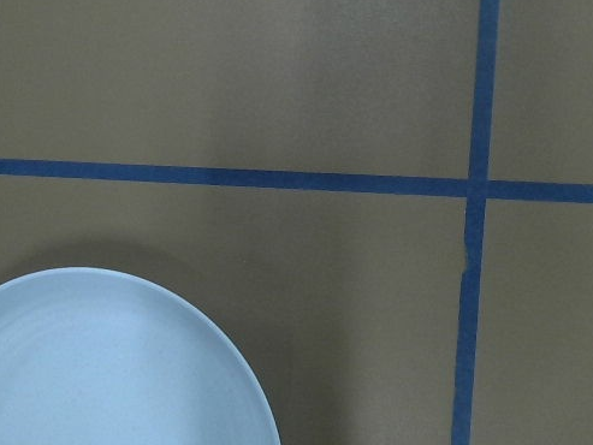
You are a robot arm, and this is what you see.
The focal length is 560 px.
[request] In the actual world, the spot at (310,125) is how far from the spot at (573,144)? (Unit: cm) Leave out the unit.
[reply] 14.2
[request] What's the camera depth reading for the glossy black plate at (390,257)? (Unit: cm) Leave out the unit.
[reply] Can't see any glossy black plate
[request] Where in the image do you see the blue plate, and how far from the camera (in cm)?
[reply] (90,408), 32.8 cm
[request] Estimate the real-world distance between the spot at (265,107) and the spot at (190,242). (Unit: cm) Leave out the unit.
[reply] 9.1
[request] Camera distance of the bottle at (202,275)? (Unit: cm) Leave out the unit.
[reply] No bottle in view
